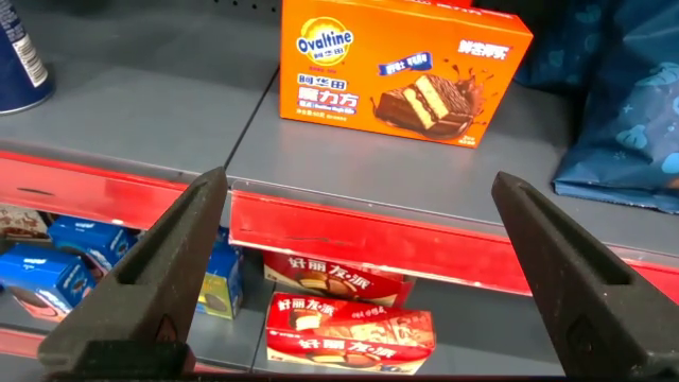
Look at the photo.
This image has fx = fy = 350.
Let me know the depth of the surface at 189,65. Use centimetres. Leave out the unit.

36.0

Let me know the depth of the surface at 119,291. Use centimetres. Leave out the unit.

7.2

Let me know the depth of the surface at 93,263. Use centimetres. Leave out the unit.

56.0

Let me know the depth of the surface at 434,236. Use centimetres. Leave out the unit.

24.9

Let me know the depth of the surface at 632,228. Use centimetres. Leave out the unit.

26.5

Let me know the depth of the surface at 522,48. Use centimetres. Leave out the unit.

25.0

